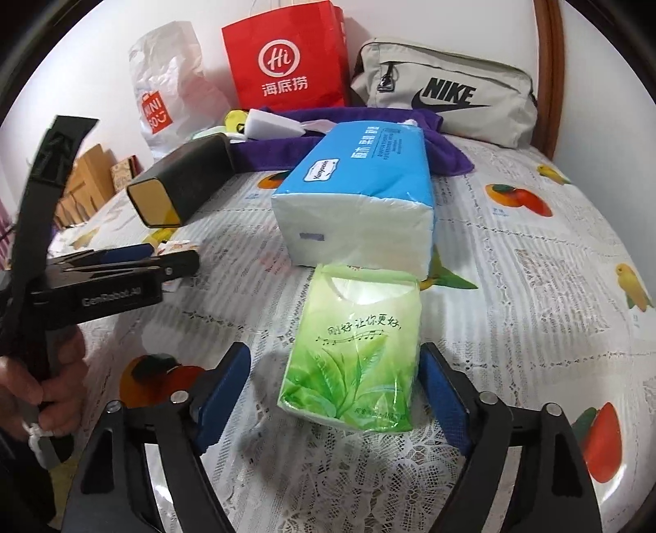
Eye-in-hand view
1. need width of the green wipes packet @ x=351, y=365
Tell me briefly.
Maybe 5.1 cm.
2. Would you say the green wipes packet @ x=351, y=365 or the purple towel @ x=279, y=154 is farther from the camera? Tell me briefly.
The purple towel, by depth.
3. Estimate how far from the lens the cream Nike bag @ x=484, y=101 is. Tell me briefly.
Roughly 29.1 cm from the viewpoint.
